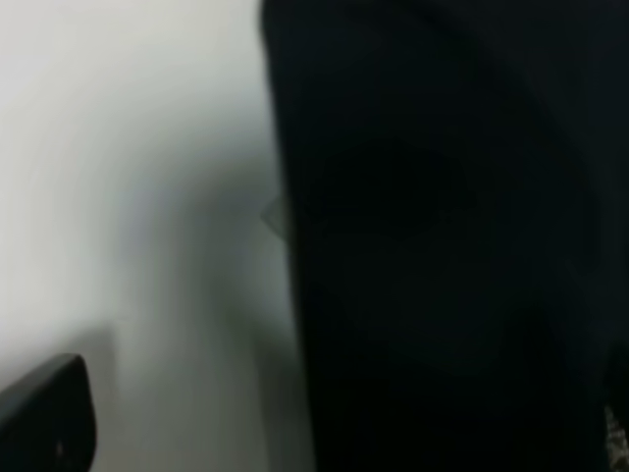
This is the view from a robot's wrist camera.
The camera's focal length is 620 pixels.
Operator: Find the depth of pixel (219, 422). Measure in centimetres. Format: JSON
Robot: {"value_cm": 14.3}
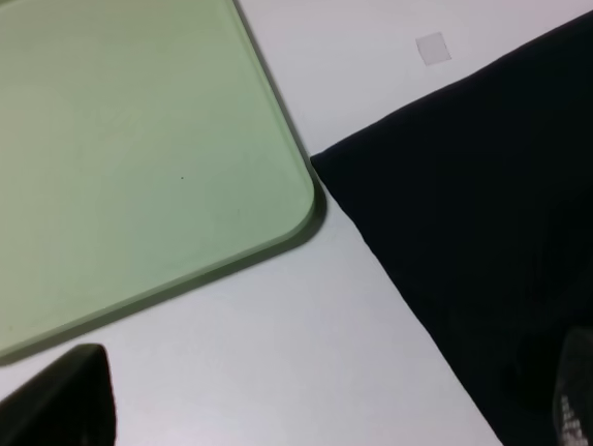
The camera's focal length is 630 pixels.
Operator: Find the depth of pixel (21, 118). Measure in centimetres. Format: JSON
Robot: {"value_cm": 52.2}
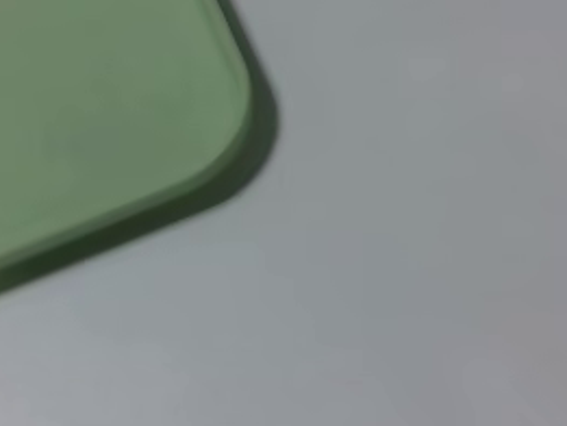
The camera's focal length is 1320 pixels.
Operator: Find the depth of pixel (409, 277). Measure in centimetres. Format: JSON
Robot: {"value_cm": 38.9}
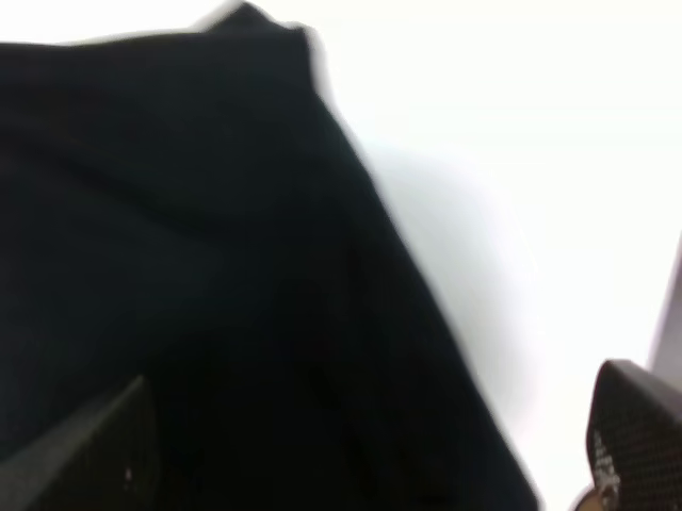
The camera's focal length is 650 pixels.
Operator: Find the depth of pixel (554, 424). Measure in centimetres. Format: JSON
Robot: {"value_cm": 29.9}
